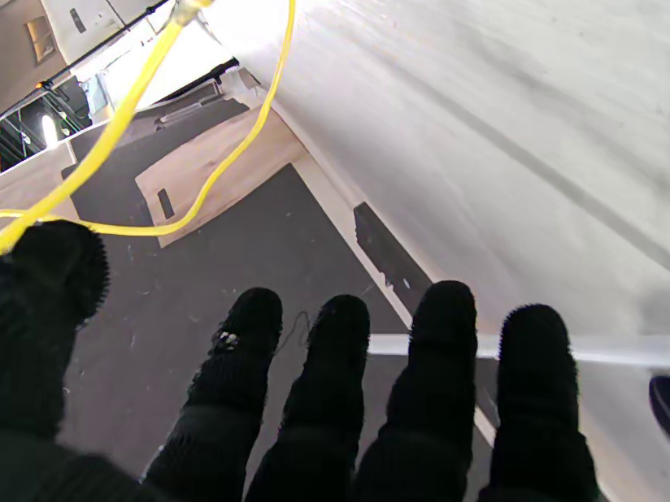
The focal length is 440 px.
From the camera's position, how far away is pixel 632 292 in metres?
0.261

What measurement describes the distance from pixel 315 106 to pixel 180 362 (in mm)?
422

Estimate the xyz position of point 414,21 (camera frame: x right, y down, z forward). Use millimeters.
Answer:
(45, -134, 267)

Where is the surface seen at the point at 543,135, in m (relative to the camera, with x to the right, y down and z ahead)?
(0.102, -0.058, 0.239)

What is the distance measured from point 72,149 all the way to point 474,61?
1205 mm

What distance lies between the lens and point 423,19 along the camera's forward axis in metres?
0.259

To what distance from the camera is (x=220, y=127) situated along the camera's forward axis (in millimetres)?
1034

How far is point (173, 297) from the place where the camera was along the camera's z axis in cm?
73.5

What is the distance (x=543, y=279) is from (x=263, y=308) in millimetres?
262

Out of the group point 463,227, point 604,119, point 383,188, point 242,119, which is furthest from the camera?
point 242,119

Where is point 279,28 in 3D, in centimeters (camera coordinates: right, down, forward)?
(-6.6, -26.1, 51.1)

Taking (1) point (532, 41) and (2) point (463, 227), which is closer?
(1) point (532, 41)

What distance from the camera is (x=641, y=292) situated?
0.255 meters

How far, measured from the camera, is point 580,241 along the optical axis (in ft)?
0.886

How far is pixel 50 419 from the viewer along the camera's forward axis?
5.5 cm

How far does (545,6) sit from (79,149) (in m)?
1.219

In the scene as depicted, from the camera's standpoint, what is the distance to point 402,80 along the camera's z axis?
323 millimetres

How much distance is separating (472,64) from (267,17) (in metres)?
0.367

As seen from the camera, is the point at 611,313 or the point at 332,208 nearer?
the point at 611,313

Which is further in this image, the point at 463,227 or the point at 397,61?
the point at 463,227

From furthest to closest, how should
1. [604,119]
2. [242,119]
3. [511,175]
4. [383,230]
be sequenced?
1. [242,119]
2. [383,230]
3. [511,175]
4. [604,119]

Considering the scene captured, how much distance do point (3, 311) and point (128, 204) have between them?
1.008m

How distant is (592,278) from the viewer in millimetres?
284
